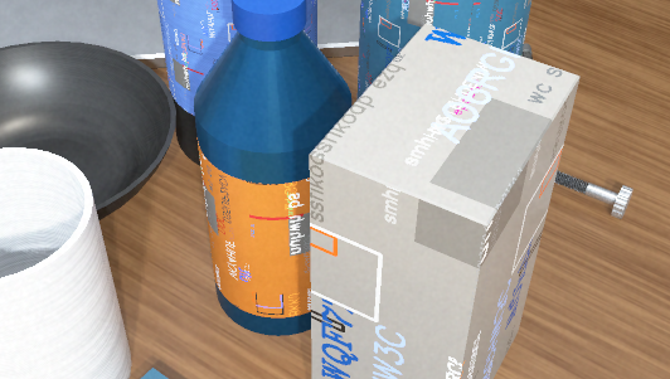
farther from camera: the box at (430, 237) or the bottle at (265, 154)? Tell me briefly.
The bottle.
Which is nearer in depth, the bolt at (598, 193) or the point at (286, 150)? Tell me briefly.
The closer one is the point at (286, 150).
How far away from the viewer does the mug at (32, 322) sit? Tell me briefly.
It's about 15 in away.
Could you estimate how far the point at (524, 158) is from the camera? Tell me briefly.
Approximately 13 in.
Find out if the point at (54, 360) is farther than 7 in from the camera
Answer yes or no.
Yes
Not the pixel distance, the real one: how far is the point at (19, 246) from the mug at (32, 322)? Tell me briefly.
About 3 in.
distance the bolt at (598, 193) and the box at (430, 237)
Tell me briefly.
It comes to 10 in.
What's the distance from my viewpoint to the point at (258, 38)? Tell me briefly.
About 15 in from the camera.
